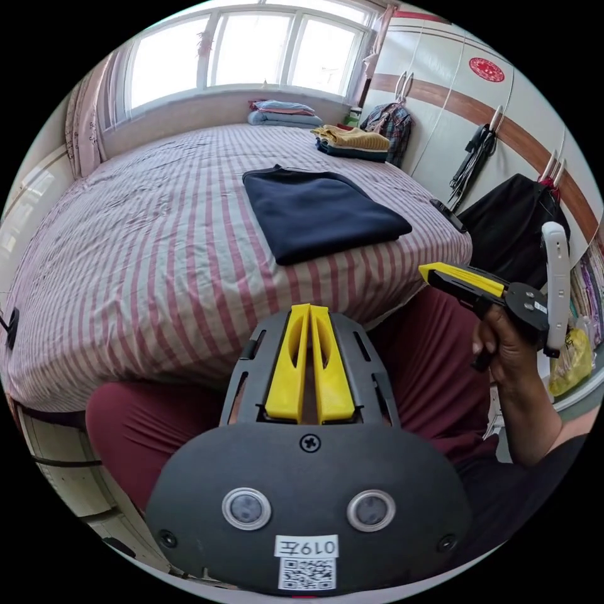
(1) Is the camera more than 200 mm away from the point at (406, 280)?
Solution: yes
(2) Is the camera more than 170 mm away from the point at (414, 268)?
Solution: yes
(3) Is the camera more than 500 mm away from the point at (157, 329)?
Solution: no
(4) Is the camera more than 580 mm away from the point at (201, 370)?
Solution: no
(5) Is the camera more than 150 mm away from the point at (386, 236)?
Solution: yes
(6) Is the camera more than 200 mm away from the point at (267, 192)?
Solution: yes
